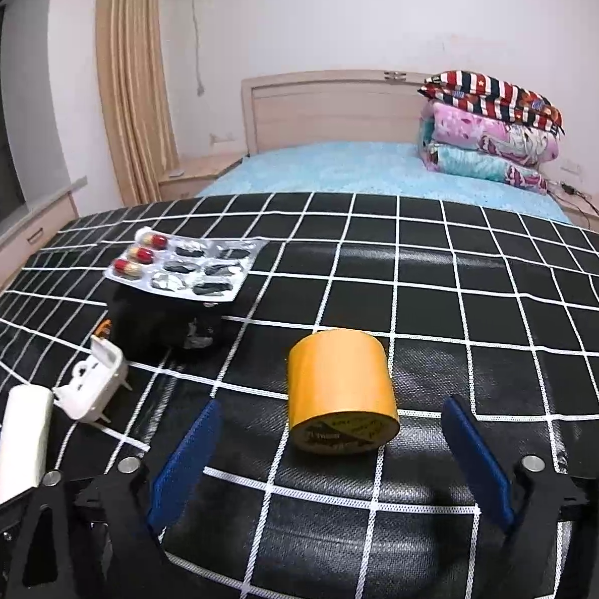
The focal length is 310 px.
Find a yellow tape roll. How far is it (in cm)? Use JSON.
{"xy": [340, 390], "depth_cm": 11.3}
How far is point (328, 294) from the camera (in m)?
0.219
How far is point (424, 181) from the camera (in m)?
1.120
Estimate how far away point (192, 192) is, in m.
1.574
